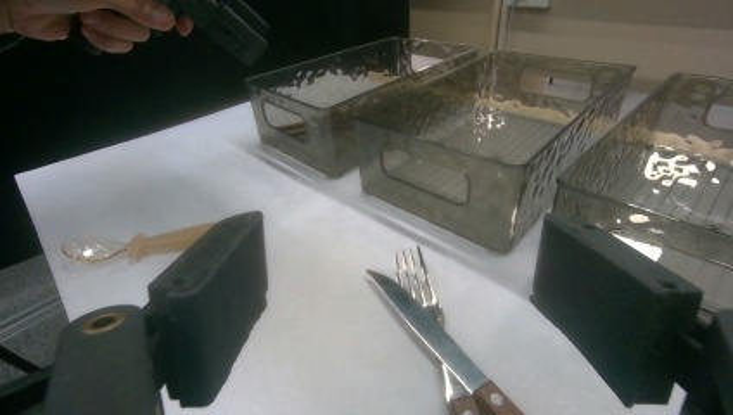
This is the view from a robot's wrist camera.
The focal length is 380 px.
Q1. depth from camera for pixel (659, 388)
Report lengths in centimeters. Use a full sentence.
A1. From the lens, pixel (659, 388) is about 7.1cm away.

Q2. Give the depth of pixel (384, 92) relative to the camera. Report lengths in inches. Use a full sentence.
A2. In this image, the depth of pixel (384, 92) is roughly 15.1in.

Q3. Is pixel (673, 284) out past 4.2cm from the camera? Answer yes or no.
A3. Yes

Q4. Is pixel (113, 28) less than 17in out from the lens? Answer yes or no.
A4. Yes

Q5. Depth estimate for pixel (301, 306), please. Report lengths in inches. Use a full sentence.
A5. The camera is separated from pixel (301, 306) by 10.0in.

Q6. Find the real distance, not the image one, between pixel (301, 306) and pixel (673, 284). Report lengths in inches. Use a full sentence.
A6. The distance of pixel (301, 306) from pixel (673, 284) is about 8.6in.

